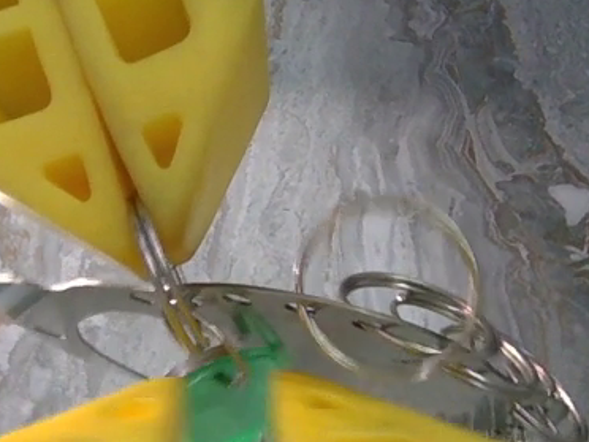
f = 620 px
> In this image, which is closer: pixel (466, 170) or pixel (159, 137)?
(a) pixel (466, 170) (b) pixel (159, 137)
b
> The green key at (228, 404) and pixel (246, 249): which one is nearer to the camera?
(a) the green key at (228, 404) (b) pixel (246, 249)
a
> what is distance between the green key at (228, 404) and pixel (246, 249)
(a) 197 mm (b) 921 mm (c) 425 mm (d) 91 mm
a
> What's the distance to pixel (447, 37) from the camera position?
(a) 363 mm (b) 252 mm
a
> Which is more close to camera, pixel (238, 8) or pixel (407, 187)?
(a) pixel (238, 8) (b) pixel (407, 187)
a
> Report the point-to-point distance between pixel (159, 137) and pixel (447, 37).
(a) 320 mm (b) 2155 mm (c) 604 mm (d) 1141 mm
a
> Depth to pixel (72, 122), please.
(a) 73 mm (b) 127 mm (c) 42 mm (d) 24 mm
a
